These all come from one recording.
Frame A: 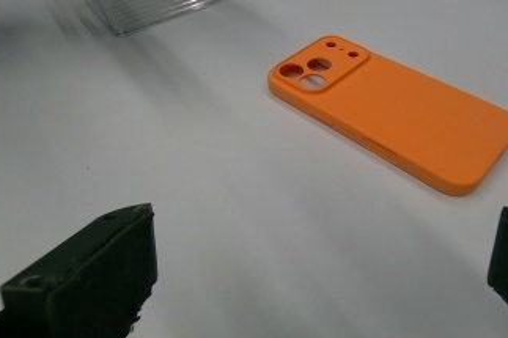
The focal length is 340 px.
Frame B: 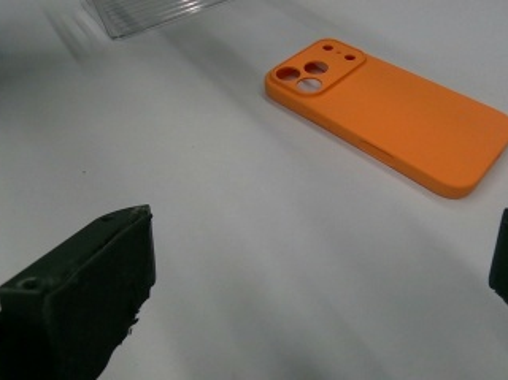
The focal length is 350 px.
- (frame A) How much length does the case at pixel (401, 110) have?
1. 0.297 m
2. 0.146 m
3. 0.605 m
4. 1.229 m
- 2
